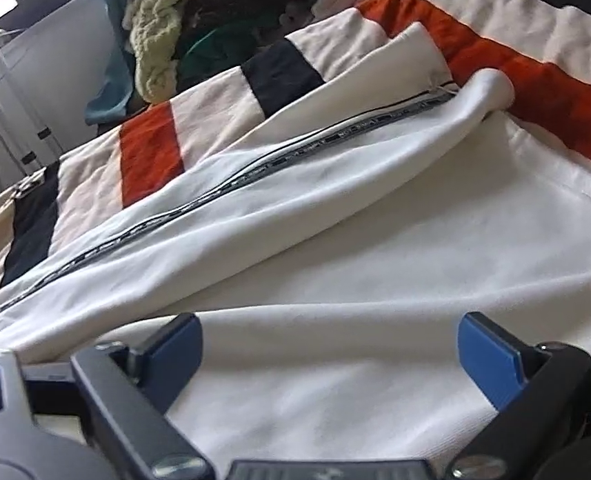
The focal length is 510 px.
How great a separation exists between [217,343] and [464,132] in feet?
0.800

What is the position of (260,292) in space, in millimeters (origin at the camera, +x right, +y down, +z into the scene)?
(-26, 38, 373)

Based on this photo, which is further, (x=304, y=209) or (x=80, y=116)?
(x=80, y=116)

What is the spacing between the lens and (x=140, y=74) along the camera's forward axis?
136.5 cm

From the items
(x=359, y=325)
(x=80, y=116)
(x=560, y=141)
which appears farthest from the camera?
(x=80, y=116)

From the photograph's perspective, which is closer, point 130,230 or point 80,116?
point 130,230

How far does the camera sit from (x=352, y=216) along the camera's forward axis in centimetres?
38.8

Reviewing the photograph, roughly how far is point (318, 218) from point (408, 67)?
0.191 metres

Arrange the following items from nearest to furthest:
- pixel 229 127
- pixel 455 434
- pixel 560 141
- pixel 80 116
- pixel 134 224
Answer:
1. pixel 455 434
2. pixel 560 141
3. pixel 134 224
4. pixel 229 127
5. pixel 80 116

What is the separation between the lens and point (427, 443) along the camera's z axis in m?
0.227

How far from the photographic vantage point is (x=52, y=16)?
157.1cm

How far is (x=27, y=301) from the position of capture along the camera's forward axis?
482 mm

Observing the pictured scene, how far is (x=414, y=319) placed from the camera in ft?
0.960

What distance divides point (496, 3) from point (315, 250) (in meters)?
0.450

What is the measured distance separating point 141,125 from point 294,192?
401 mm

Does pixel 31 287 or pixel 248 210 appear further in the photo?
pixel 31 287

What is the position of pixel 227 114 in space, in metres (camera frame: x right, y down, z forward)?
(-0.090, -0.161, 0.650)

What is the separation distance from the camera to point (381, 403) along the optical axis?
0.268 meters

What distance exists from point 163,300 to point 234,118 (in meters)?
0.318

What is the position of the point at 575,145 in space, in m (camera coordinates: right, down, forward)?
(0.221, -0.072, 0.359)

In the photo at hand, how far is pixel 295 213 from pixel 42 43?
1668 mm

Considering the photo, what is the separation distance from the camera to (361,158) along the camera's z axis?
412mm

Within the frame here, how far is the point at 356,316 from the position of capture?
31.4cm
